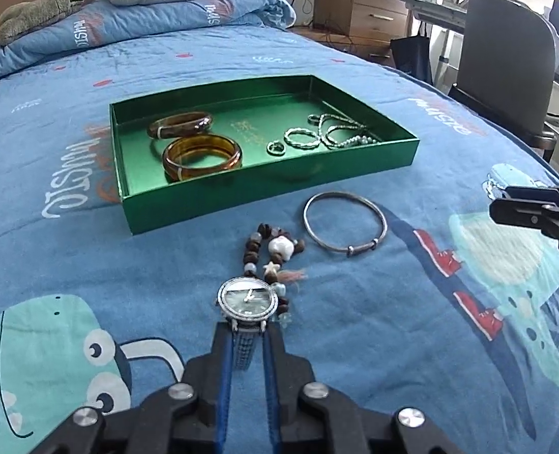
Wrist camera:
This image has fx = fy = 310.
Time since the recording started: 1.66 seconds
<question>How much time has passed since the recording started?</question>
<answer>1.66 seconds</answer>
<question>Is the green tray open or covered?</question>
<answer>The green tray is open, with nothing covering its top.</answer>
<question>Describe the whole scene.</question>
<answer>A gripper reaches over a bed with a blue cartoon-print cover, where a watch, a beaded bracelet and a silver bangle are lying. Behind them is a green tray holding brown bangles and silver-coloured jewellery. A chair and wooden drawers can be seen in the background.</answer>
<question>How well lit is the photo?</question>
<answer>Bright and evenly lit.</answer>
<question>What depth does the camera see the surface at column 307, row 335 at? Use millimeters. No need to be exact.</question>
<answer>181</answer>
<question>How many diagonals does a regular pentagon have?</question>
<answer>A regular pentagon has five diagonals.</answer>
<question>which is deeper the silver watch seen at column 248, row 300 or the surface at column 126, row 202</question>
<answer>surface at column 126, row 202</answer>
